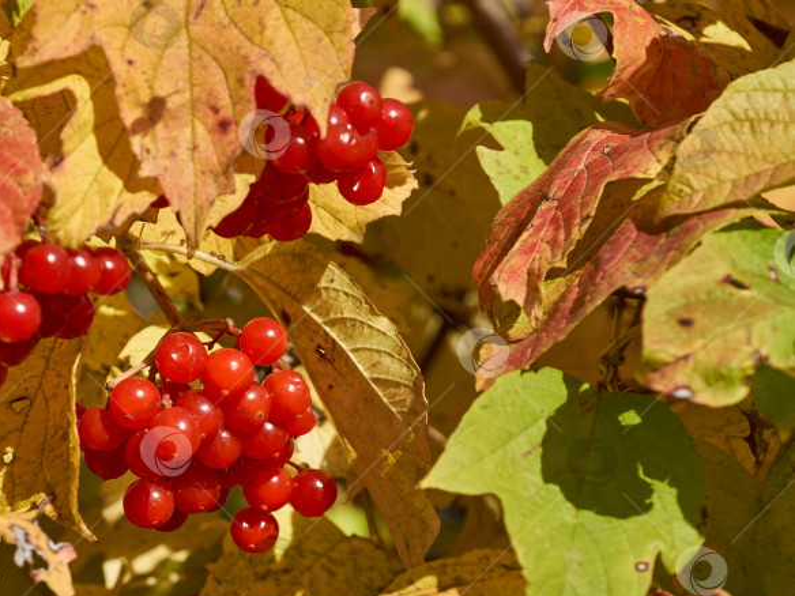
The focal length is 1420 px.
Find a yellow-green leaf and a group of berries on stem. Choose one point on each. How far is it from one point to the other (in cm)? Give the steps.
Yellow-green leaf: at (355, 381), depth ≈ 28.2 cm
Group of berries on stem: at (210, 434), depth ≈ 26.9 cm
Offset in the image plane ≈ 3.0 cm
Depth offset = 28.2 - 26.9 = 1.3 cm
Straight-line distance = √(offset in the image plane² + depth offset²) = √(3.0² + 1.3²) = 3.3 cm
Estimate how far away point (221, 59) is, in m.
0.247
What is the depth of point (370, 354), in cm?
27.9
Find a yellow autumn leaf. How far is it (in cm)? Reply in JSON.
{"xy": [83, 146], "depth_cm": 24.7}
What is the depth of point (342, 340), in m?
0.283
